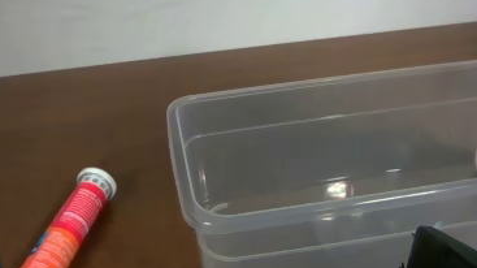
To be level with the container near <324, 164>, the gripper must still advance 230 millimetres.
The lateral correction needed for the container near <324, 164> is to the right.
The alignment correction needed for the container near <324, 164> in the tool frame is 99 millimetres to the right and 134 millimetres down.
